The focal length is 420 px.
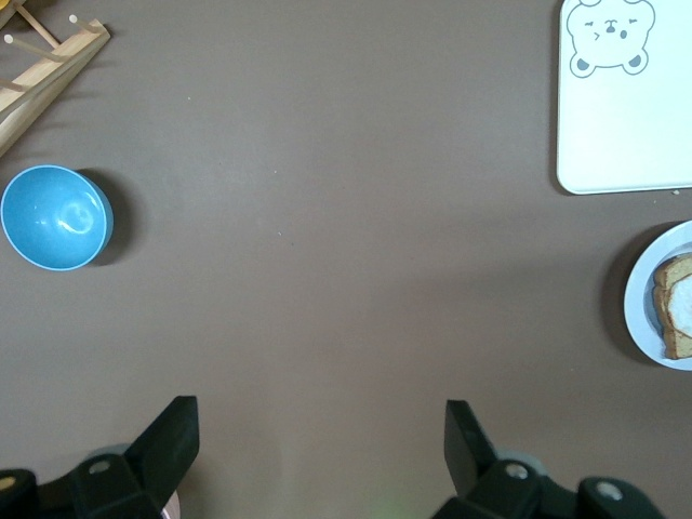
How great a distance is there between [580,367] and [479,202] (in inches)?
11.67

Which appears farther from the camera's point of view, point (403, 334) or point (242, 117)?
point (403, 334)

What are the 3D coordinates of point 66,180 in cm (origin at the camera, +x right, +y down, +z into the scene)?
(-37.0, -11.0, 54.3)

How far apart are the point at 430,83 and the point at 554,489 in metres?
0.54

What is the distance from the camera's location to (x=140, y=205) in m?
0.58

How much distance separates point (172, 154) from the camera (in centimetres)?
56.9

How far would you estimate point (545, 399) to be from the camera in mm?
636

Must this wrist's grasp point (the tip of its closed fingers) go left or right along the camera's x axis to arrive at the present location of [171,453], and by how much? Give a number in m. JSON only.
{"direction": "left", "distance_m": 0.045}

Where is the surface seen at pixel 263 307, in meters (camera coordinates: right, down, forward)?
(-0.125, 0.063, 0.607)

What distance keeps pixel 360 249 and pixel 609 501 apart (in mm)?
509

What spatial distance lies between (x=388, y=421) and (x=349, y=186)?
0.36 metres

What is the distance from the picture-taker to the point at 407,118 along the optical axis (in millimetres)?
565

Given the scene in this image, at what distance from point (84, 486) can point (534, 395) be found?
0.65 m

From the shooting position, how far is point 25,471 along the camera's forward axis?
0.10m

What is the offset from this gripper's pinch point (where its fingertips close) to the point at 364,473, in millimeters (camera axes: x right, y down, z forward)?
(35, 265, 489)

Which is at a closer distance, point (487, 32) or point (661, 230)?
point (487, 32)

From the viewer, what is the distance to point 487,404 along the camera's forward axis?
25.05 inches

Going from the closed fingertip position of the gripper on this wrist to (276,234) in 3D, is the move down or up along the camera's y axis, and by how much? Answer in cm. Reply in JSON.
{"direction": "up", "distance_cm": 10.5}

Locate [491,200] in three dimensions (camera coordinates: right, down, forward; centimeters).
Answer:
(19.8, -8.9, 58.5)

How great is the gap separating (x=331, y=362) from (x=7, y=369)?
482 millimetres

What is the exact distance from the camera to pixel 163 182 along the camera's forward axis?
1.887 feet

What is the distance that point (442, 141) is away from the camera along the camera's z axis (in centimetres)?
57.0

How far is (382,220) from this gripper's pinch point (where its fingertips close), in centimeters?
44.5

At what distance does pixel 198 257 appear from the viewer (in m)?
0.59
